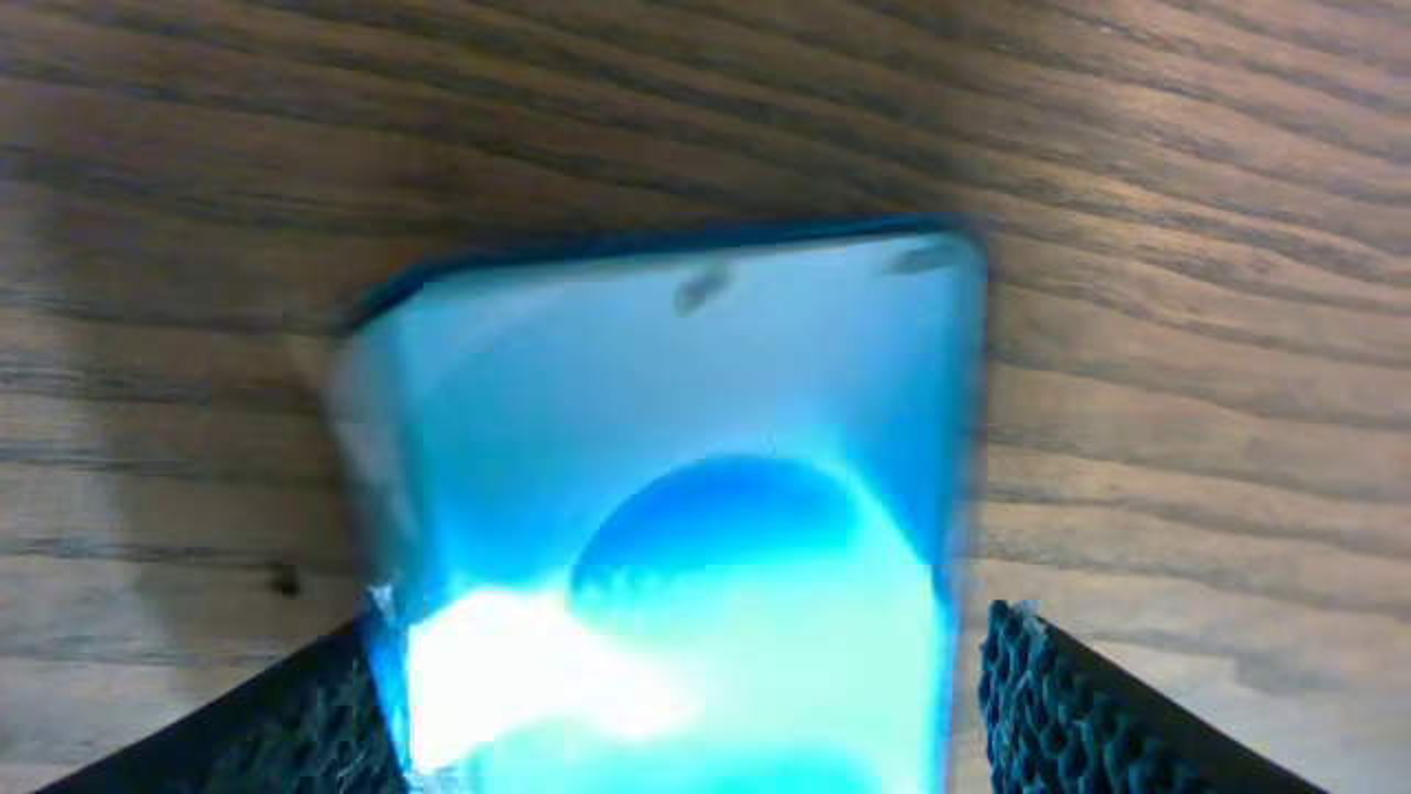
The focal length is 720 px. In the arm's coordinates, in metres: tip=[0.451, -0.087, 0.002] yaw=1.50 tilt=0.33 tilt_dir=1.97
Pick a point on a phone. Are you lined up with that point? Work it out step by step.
Phone: at (660, 486)
Going straight down, the gripper lands at: (697, 637)
Gap right in the picture ≈ -0.005 m
Gap up in the picture ≈ 0.023 m
Picture right, in the arm's axes = (cos(yaw), sin(yaw)) = (cos(1.50), sin(1.50)) = (0.071, 0.997)
Picture up, in the arm's axes = (-sin(yaw), cos(yaw)) = (-0.997, 0.071)
Move = gap right · picture right + gap up · picture up = -0.005 · (0.071, 0.997) + 0.023 · (-0.997, 0.071) = (-0.023, -0.003) m
New position = tip + move = (0.451, -0.087) + (-0.023, -0.003) = (0.428, -0.090) m
Length of the move = √((-0.023)² + (-0.003)²) = 0.023 m
Lined up (within 0.02 m)? 0.023 ≥ 0.02, so no
